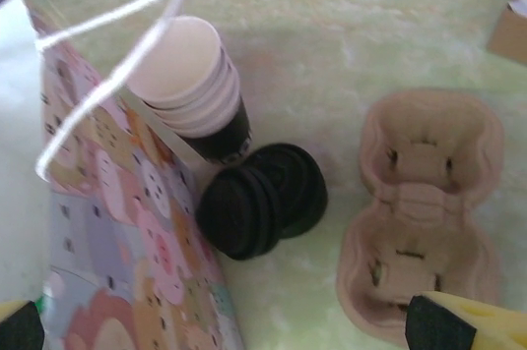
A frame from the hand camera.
**If the loose lids seen at (265, 199) and the pulp carrier seen at (421, 194) were packed into a tray keeping their left-to-right order from the photo, which end would the pulp carrier seen at (421, 194) go in, right or left?**
right

**A person faces the camera. To push the pulp carrier seen at (421, 194) toward the loose lids seen at (265, 199), which way should they slide it, their left or right?**
right

